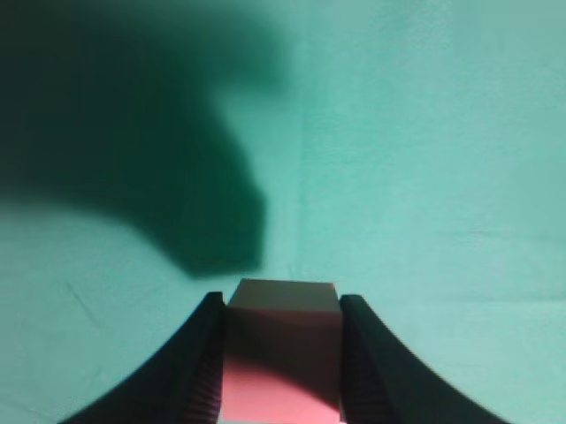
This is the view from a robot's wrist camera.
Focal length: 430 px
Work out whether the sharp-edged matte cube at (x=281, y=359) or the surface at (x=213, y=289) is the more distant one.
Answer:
That's the surface at (x=213, y=289).
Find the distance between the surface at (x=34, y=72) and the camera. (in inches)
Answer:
About 6.1 inches.
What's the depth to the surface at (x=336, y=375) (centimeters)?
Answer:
Roughly 11.0 centimeters.
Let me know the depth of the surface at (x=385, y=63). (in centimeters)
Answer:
The surface at (x=385, y=63) sits about 17.3 centimeters away.
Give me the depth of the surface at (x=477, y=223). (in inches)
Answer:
Estimated at 7.2 inches.
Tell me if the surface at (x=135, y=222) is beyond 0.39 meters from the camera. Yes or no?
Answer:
no
